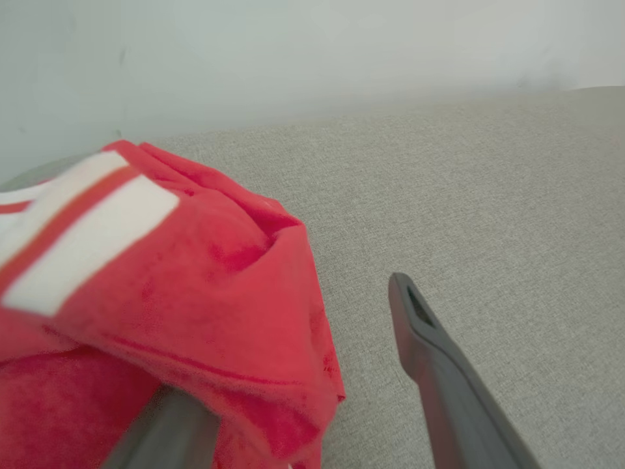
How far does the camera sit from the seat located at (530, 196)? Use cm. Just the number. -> 28
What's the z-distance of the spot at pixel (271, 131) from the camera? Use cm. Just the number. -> 31
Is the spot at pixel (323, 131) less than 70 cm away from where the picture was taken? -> Yep.
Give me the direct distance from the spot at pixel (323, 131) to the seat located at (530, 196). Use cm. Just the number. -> 20
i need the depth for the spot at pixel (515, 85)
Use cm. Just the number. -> 53
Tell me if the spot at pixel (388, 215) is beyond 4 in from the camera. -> Yep.
